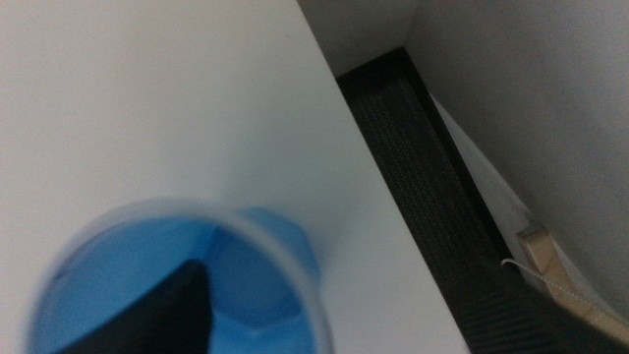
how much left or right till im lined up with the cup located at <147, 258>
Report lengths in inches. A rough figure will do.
Left 3 inches
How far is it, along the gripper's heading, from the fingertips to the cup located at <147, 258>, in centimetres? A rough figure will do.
6 centimetres
